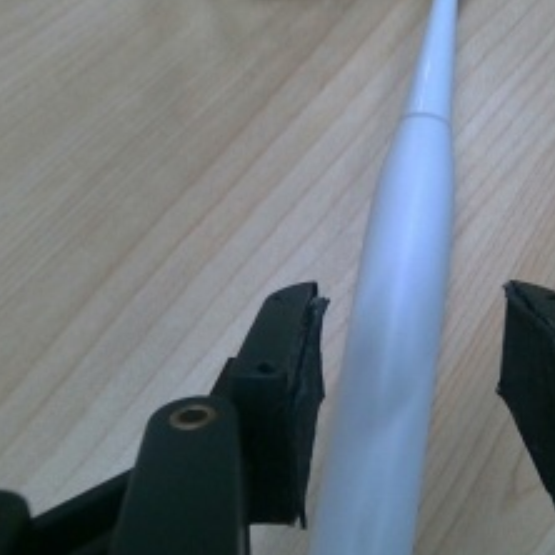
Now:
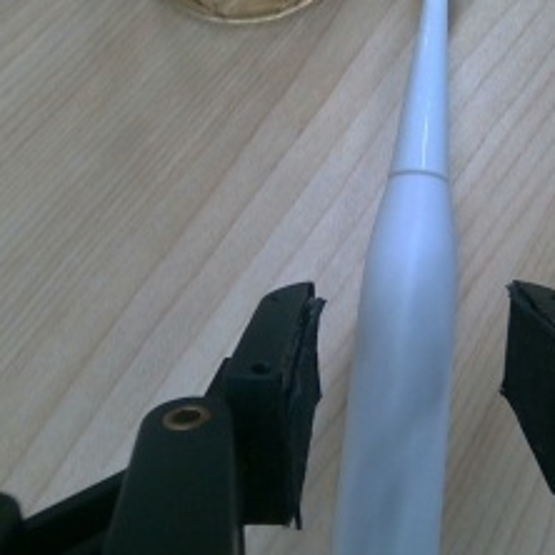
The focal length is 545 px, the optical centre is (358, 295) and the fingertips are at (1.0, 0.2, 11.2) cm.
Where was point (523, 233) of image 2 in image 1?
[513, 184]
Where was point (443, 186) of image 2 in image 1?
[446, 130]
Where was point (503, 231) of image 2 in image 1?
[495, 181]
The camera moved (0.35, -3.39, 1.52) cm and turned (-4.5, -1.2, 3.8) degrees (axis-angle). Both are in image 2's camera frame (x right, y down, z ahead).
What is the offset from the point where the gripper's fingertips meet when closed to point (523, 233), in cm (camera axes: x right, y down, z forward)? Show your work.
In image 1: (513, 184)
Lens distortion: small
Corrected for the turn = (513, 184) rotated by (4.5, 1.2, -3.8) degrees = (519, 127)
Parallax in y = 127 − 233 = -106 px
Pixels from centre = 127 − 295 = -168 px
Depth = (focal length × move down − pixels from centre × move ahead) ÷ parallax = (545 × (-3.39) − (-168) × 1.52) ÷ (-106) = (-1847.55 − (-255.36)) ÷ (-106) = -1592.19 ÷ (-106) = 15.0 cm
Right of the camera = (x − centre x) × depth ÷ focal length = (523 − 358) × 15.0 ÷ 545 = 4.5 cm
Down from the camera = (y − centre y) × depth ÷ focal length = (233 − 295) × 15.0 ÷ 545 = -1.7 cm
From the fingertips = (right, down, depth) − fingertips = (4.5, -1.7, 15.0) − (1.0, 0.2, 11.2) = (3.5, -1.9, 3.8) cm
Between the fingers? no
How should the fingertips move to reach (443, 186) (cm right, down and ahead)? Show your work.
In image 1: (446, 130)
Lens distortion: small
Corrected for the turn = (446, 130) rotated by (4.5, 1.2, -3.8) degrees = (447, 75)
Parallax in y = 75 − 186 = -111 px
Pixels from centre = 75 − 295 = -220 px
Depth = (focal length × move down − pixels from centre × move ahead) ÷ parallax = (545 × (-3.39) − (-220) × 1.52) ÷ (-111) = (-1847.55 − (-334.4)) ÷ (-111) = -1513.15 ÷ (-111) = 13.6 cm
Right of the camera = (x − centre x) × depth ÷ focal length = (443 − 358) × 13.6 ÷ 545 = 2.1 cm
Down from the camera = (y − centre y) × depth ÷ focal length = (186 − 295) × 13.6 ÷ 545 = -2.7 cm
From the fingertips = (right, down, depth) − fingertips = (2.1, -2.7, 13.6) − (1.0, 0.2, 11.2) = (1.1, -2.9, 2.4) cm
Between the fingers? no
